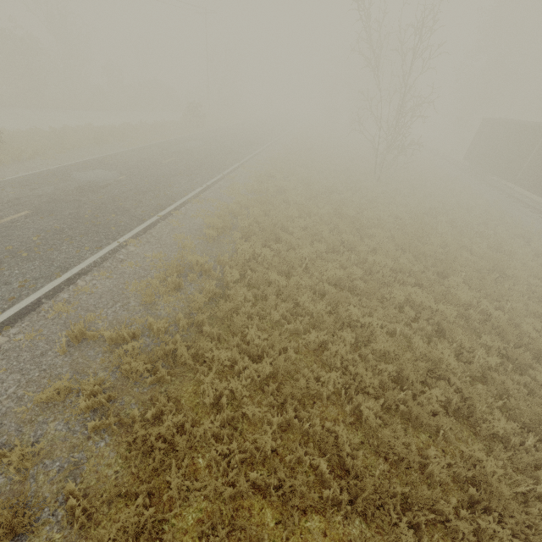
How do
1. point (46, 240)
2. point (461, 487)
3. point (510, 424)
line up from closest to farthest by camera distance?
1. point (461, 487)
2. point (510, 424)
3. point (46, 240)

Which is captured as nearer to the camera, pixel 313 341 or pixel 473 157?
pixel 313 341

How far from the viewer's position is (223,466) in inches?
168

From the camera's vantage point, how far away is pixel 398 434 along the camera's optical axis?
16.4ft

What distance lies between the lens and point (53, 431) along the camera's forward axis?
4.34 meters

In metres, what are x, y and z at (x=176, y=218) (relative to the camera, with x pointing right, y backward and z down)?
(-3.89, -11.17, -2.18)

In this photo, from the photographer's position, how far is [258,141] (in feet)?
90.1

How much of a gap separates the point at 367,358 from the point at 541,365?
4.89 m

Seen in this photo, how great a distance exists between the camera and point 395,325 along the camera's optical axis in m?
7.46

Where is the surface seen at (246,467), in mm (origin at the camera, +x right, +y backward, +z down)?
(-397, -4461, 3241)

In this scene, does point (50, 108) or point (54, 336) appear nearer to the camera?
point (54, 336)

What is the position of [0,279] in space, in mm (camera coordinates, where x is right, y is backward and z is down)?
(-6607, -6617, 217)

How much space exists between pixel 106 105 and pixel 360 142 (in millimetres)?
32912

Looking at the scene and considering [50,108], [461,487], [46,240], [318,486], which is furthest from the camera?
[50,108]

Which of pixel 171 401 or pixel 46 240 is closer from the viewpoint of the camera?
pixel 171 401

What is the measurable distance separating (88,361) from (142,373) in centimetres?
112

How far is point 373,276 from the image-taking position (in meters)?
9.41

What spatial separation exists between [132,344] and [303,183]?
14550 millimetres

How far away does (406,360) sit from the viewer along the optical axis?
610 centimetres

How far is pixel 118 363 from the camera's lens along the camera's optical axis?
512 cm

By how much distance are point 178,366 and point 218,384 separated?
1.18m

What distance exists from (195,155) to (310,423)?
1878 cm

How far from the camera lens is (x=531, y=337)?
7734 millimetres
